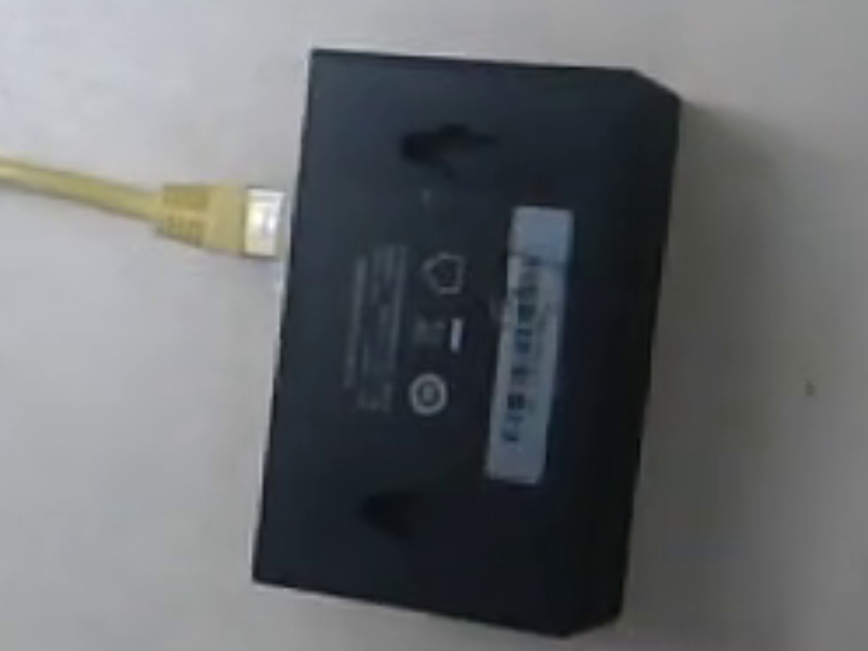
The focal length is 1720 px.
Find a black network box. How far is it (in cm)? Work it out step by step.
Location: (477, 232)
Edge pixels: (434, 609), (498, 63)
Span in pixels = sqrt((498 - 434)^2 + (609 - 63)^2) = 550 px
True span: about 8.1 cm
Distance = focal length * true span / span in pixels = 1720 * 8.1 / 550 = 25.3 cm
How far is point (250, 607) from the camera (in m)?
0.296
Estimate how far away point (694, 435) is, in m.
0.271
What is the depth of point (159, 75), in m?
0.304
